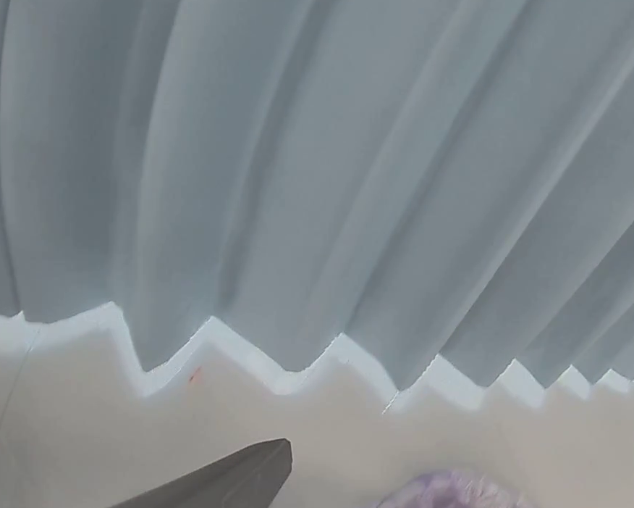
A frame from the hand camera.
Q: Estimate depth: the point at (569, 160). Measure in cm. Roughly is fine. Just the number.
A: 35
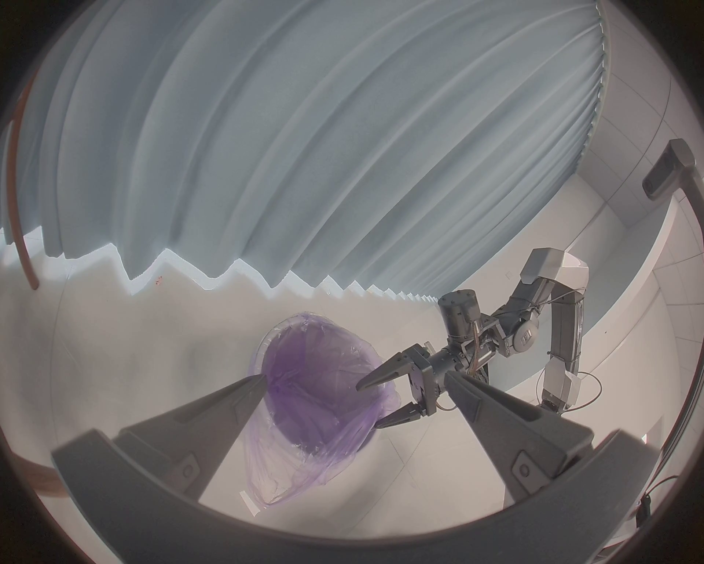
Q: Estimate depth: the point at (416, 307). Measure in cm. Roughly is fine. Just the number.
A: 154
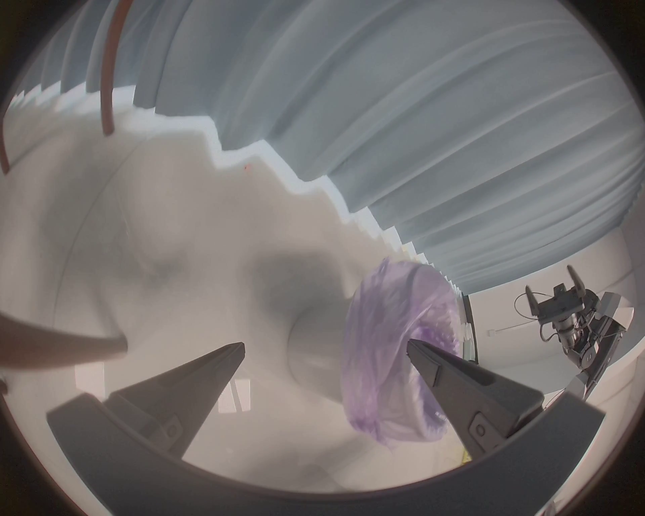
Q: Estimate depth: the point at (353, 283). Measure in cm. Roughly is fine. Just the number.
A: 48
